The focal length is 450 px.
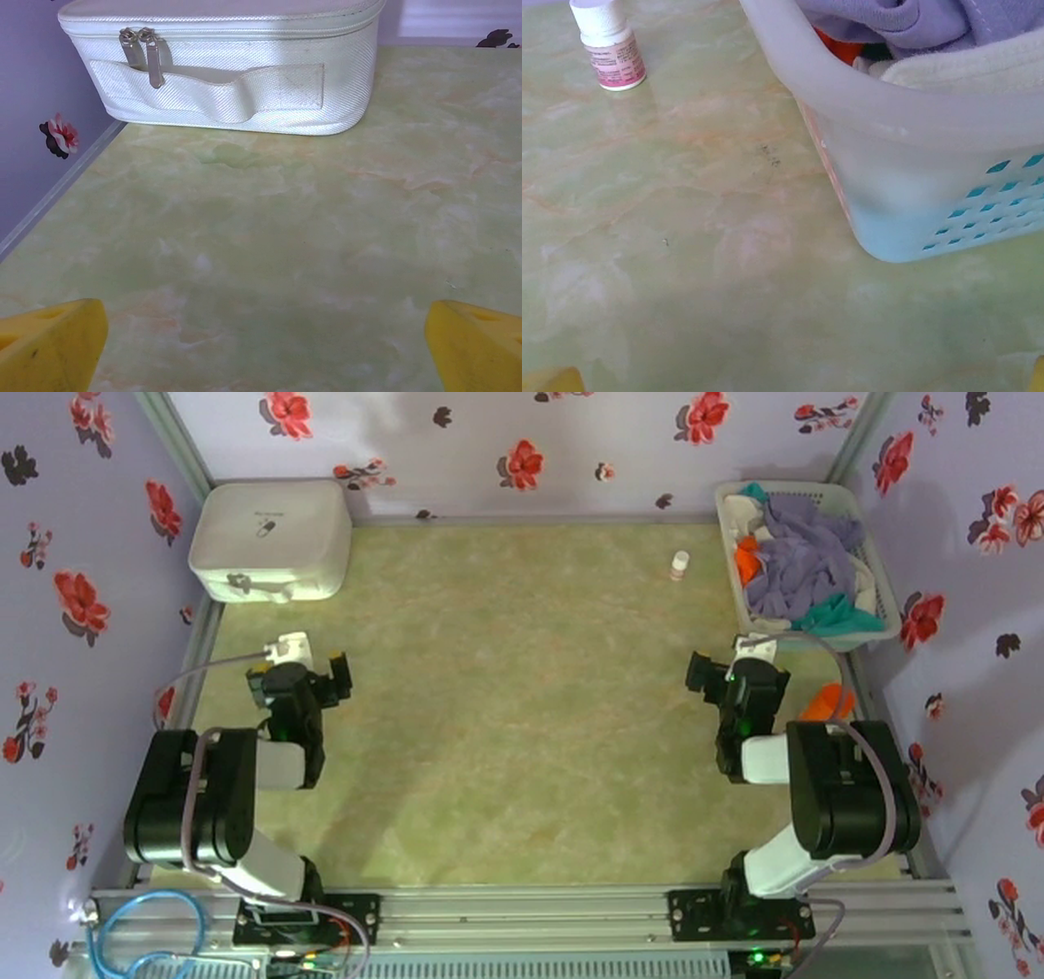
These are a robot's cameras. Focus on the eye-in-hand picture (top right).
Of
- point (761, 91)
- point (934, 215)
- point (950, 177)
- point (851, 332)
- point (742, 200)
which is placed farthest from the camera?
point (761, 91)

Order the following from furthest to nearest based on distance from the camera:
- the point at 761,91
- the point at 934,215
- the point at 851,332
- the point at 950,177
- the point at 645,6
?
the point at 645,6
the point at 761,91
the point at 851,332
the point at 934,215
the point at 950,177

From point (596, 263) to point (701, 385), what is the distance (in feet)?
0.242

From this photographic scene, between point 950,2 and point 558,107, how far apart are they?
22.8 cm

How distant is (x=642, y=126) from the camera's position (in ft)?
0.829

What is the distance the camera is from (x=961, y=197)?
0.444ft

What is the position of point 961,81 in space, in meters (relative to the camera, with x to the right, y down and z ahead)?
(0.045, -0.028, 0.111)

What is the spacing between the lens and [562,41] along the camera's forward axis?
1.046ft

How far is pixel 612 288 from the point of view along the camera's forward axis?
0.182 meters

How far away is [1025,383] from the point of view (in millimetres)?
148

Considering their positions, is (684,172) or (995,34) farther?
(684,172)

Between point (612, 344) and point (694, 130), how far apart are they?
0.123m

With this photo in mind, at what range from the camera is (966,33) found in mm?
130

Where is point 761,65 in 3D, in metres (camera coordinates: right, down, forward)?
(-0.013, -0.082, 0.287)

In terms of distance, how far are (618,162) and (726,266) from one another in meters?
0.090

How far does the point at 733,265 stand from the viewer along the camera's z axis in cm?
18.8

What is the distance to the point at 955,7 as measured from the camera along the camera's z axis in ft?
0.423

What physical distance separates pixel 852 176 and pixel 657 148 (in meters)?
0.134

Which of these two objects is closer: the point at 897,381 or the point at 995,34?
the point at 995,34

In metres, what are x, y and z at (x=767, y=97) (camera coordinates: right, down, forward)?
(-0.009, -0.058, 0.265)

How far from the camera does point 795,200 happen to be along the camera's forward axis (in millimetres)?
210

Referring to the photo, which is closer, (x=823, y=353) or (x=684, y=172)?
(x=823, y=353)

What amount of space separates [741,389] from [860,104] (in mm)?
110
